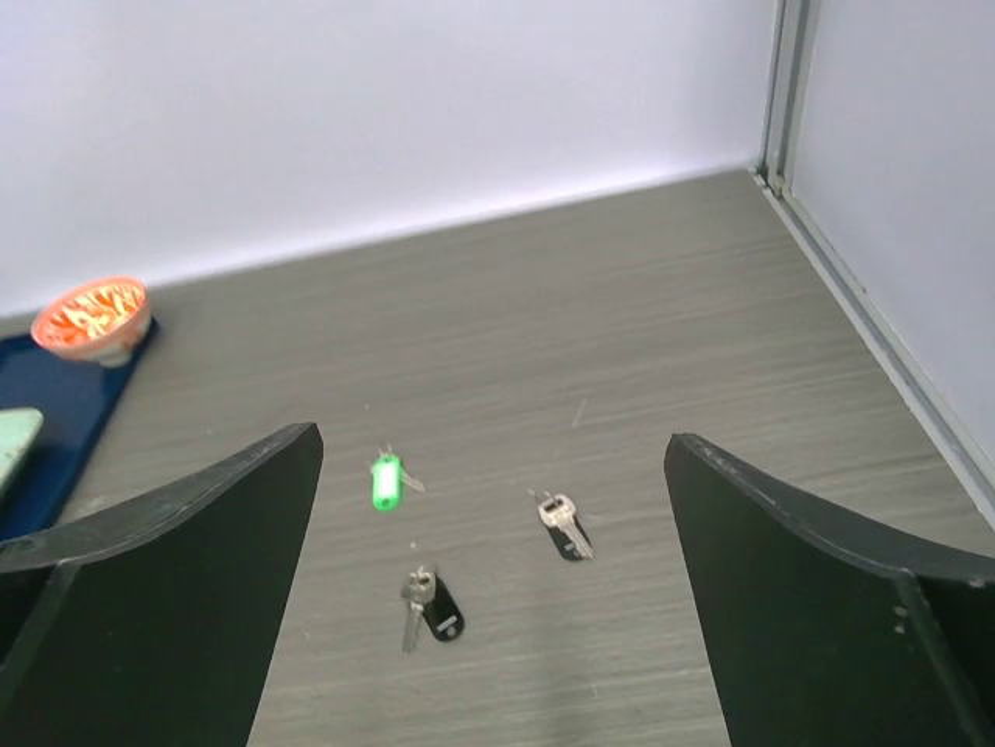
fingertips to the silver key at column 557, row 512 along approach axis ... 117 millimeters
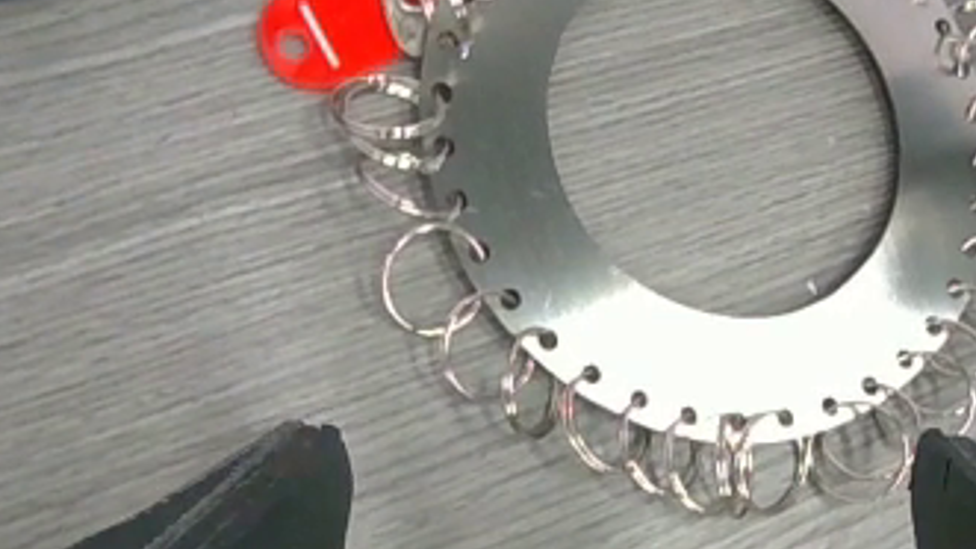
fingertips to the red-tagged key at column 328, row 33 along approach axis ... 113 millimeters
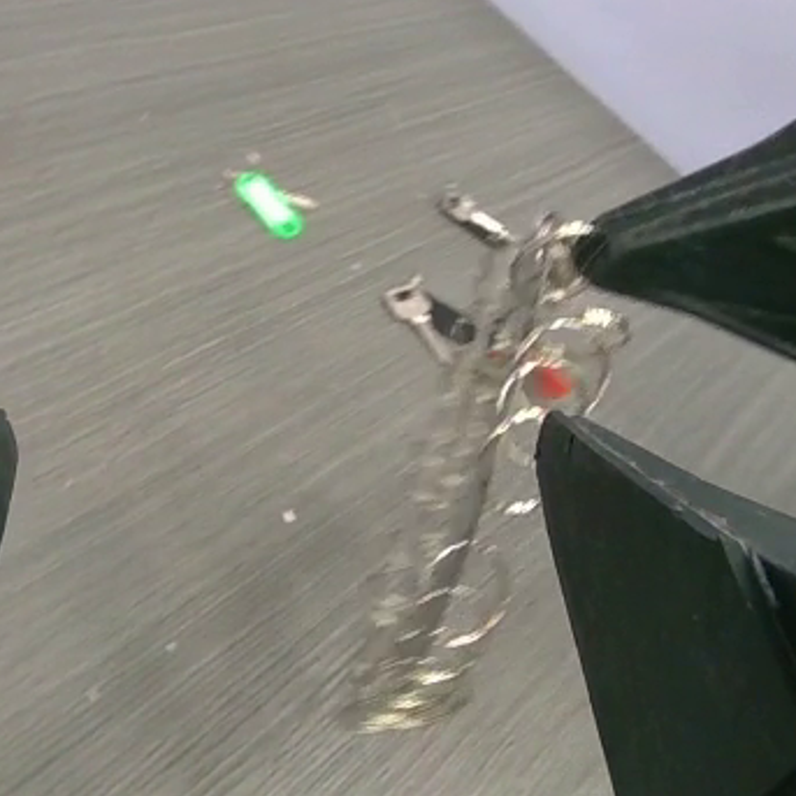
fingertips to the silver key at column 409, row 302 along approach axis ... 250 millimeters
